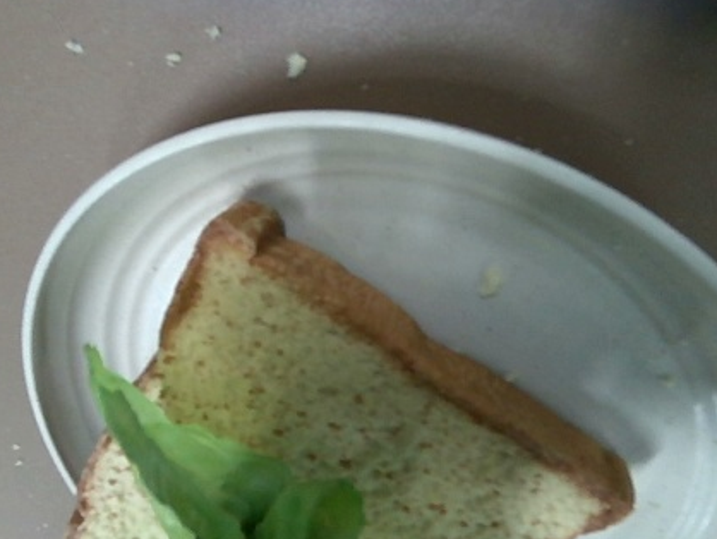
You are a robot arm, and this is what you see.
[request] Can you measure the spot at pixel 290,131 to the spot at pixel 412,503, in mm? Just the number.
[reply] 98
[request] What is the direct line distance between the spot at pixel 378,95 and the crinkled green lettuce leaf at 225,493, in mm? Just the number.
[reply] 89
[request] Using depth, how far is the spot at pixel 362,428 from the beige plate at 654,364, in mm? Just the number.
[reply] 67
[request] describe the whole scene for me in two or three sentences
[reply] A slice of speckled bread with a brown crust sits on a pale rimmed plate, with a green leaf on top of it. The plate is on a plain brownish-grey surface with a few crumbs scattered around. The bottom of the view cuts off part of the plate, bread and leaf.
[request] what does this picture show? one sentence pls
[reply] A slice of bread topped with a leafy green, on a light-coloured plate with crumbs nearby.
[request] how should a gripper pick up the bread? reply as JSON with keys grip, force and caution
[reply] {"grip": "pinch across the slice by its crust edge", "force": "light", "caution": "bread is soft and can squash or shed crumbs"}
